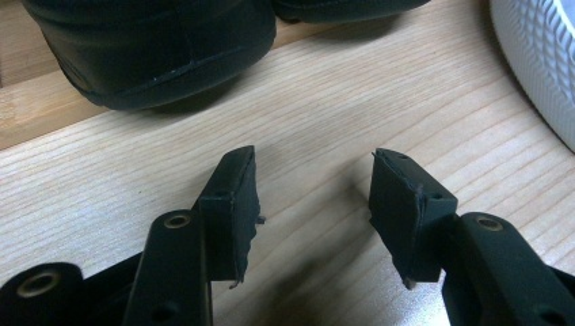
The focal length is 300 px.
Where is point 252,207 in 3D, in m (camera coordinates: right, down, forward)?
(-0.010, 0.013, 0.087)

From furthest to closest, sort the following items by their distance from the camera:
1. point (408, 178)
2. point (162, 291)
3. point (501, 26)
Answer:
point (501, 26) → point (408, 178) → point (162, 291)

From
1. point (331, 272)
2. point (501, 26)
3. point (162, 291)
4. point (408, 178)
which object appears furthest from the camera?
point (501, 26)

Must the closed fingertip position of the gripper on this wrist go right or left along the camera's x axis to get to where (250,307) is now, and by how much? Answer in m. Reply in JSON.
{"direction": "left", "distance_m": 0.022}

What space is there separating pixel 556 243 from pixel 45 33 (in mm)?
181

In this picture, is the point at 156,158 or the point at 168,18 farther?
the point at 156,158

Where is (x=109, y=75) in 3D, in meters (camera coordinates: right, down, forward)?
(-0.055, -0.027, 0.090)

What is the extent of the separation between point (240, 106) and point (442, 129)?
8.7 centimetres

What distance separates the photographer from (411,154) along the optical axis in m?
0.119

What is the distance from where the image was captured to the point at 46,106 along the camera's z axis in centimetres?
11.5

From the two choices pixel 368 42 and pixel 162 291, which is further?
pixel 368 42

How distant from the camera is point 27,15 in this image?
0.141 metres

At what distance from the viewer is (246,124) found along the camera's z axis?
4.87 inches

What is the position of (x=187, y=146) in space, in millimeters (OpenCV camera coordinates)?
(-40, -7, 119)

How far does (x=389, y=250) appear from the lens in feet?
0.268

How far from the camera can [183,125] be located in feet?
0.404

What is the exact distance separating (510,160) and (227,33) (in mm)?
119

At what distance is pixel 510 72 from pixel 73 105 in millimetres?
193

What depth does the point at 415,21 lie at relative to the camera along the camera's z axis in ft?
0.497

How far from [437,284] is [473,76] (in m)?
0.097

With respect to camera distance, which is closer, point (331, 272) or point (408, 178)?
point (408, 178)

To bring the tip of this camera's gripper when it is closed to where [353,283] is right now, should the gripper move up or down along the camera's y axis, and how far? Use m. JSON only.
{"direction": "down", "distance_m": 0.033}

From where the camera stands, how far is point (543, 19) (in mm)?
107

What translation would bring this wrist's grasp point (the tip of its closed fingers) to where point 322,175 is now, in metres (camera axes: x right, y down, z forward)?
(0.004, -0.003, 0.001)

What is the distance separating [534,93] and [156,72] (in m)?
0.149

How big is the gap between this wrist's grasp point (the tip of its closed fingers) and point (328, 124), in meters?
0.027

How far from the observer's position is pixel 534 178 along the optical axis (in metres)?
0.115
